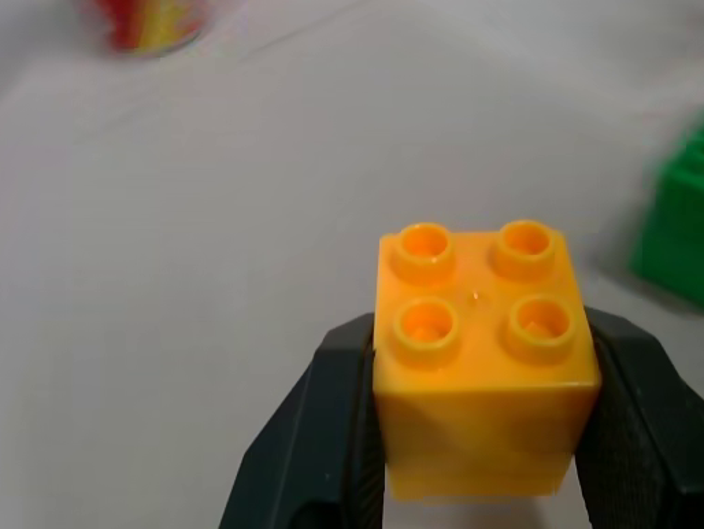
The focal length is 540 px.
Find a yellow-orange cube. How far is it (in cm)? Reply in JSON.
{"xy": [488, 373], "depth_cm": 7.4}
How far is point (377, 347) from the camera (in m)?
0.08
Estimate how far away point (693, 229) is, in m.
0.13
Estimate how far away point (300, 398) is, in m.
0.07
